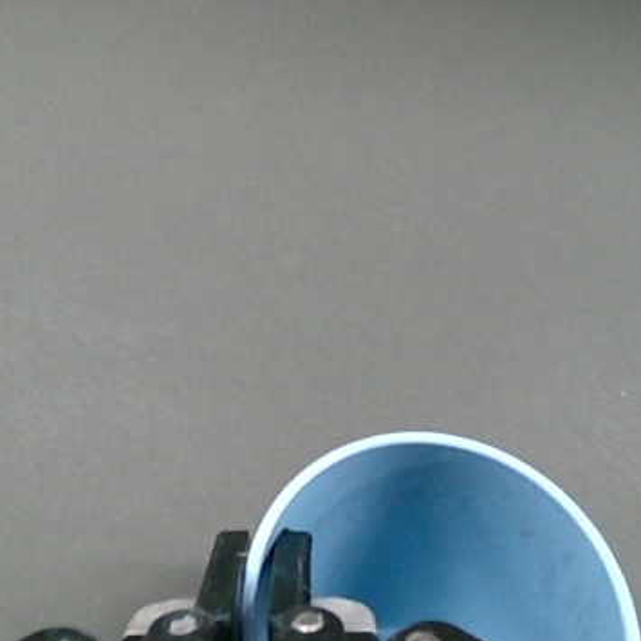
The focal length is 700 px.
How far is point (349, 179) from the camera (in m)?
0.30
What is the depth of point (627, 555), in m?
0.24
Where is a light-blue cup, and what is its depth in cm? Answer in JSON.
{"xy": [434, 526], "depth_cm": 18.2}
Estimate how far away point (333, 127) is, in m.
0.31
